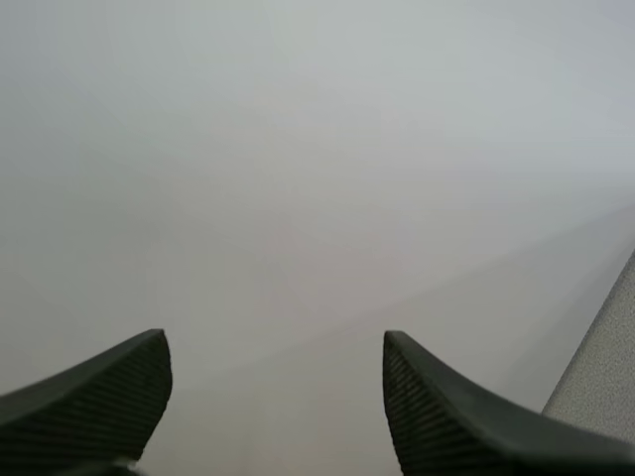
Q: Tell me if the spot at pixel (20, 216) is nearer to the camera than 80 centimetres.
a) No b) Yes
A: b
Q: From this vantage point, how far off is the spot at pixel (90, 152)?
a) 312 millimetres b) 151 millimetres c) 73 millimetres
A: a
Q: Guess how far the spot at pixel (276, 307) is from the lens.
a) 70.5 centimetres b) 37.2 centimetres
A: b
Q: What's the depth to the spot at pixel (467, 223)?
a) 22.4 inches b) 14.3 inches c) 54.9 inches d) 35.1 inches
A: b
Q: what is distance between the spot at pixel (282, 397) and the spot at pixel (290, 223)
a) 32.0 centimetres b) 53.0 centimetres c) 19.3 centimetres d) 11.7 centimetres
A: c
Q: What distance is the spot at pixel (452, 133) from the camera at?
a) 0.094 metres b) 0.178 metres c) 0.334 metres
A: c
